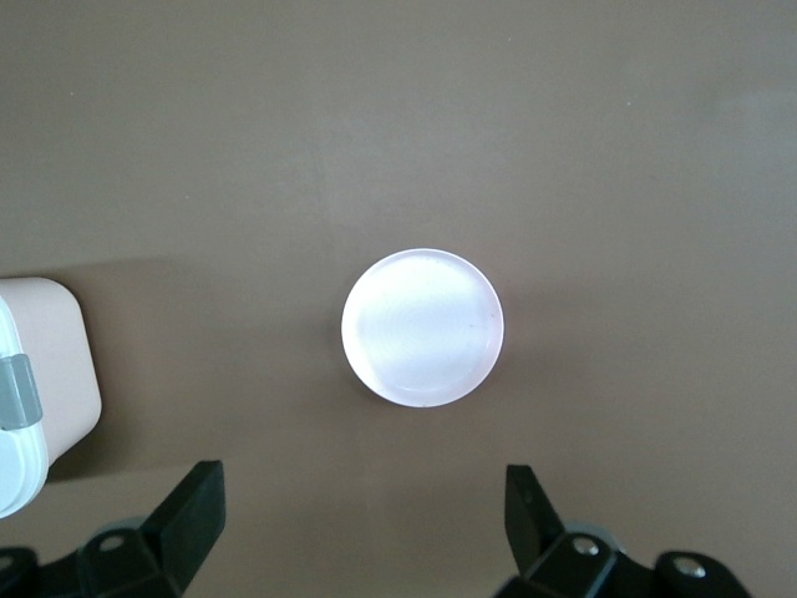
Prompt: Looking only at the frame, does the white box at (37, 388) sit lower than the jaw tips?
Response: No.

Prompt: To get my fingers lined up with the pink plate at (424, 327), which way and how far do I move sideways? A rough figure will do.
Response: 4 centimetres to the right.

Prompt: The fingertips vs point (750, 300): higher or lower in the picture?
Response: Lower.

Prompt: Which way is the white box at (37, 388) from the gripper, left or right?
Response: Left.

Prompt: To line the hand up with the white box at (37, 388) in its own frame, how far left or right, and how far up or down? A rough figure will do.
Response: 33 centimetres to the left, 5 centimetres down.

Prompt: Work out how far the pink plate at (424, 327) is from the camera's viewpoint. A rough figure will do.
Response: Roughly 57 centimetres.

